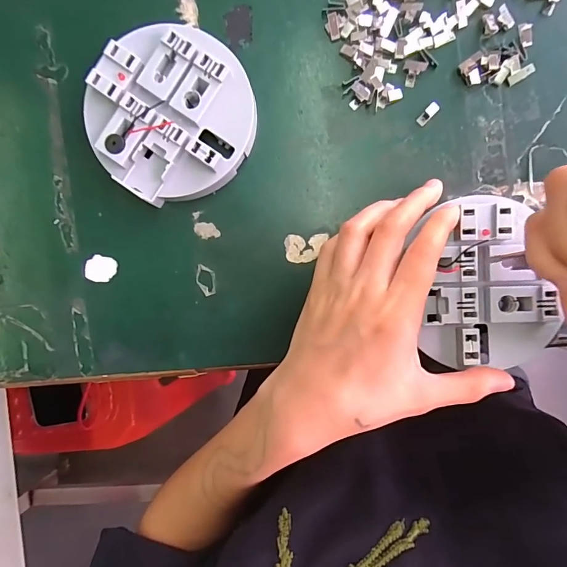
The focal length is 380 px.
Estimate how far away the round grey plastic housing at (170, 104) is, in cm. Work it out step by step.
Opposite edges: (159, 24), (159, 207)
Physical size ≈ 11.5 cm
Size in the image = 207 − 24 = 183 px
Distance from the camera = focal length × physical size / size in the image = 380 × 11.5 / 183 = 23.9 cm
